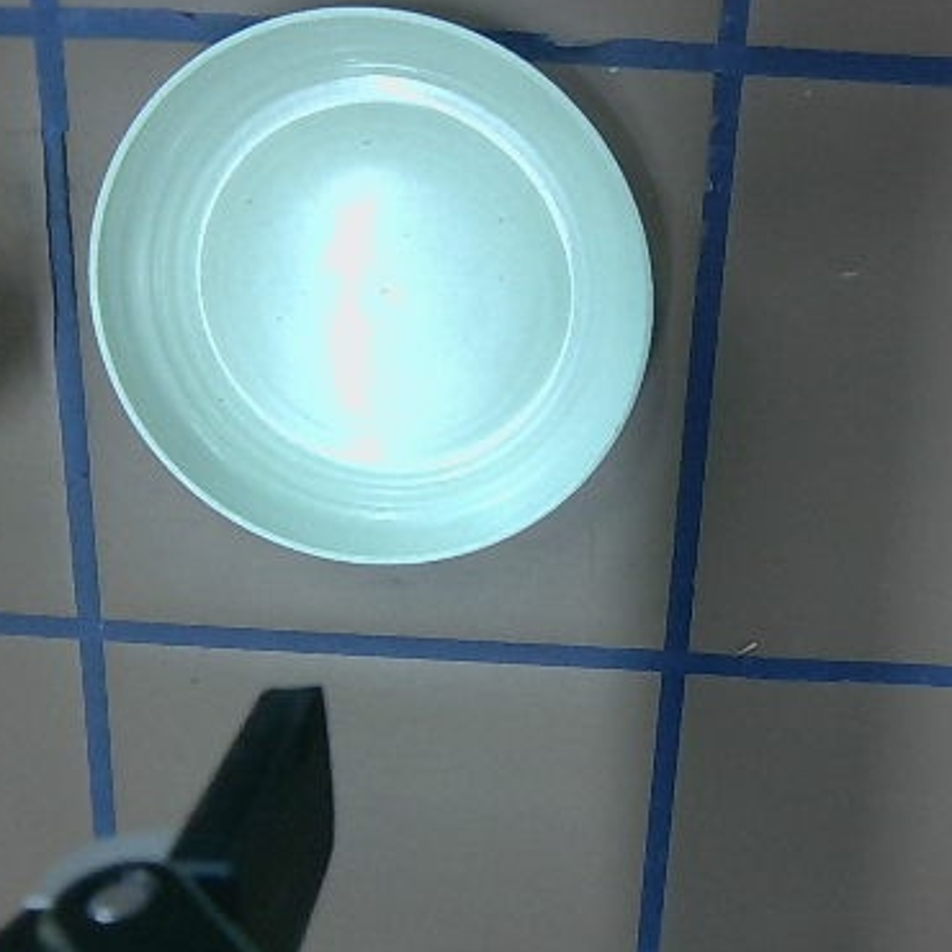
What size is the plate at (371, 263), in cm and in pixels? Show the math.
True size ~ 19.3 cm
Edge pixels: (91, 285), (649, 285)
Size in pixels = 649 - 91 = 558 px
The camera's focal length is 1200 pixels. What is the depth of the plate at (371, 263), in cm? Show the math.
Distance = focal length * true size / size in pixels = 1200 * 19.3 / 558 = 41.5 cm
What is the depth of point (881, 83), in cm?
41.9
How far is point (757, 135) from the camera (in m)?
0.424
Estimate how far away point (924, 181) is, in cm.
42.9
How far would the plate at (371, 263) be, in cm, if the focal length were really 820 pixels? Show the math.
Distance = focal length * true size / size in pixels = 820 * 19.3 / 558 = 28.4 cm
